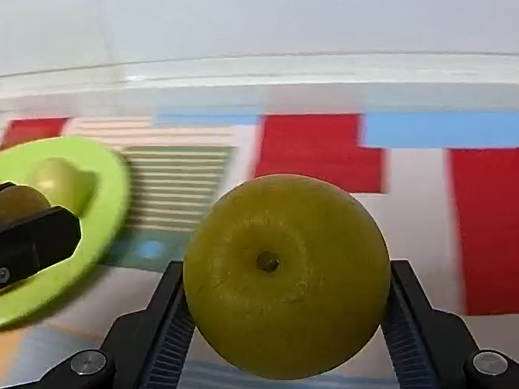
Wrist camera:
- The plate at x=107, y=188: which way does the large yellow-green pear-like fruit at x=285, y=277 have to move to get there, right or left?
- left
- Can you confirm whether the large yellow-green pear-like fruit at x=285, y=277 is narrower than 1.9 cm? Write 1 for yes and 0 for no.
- 0
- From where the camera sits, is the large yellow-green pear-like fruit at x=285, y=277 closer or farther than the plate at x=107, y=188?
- closer
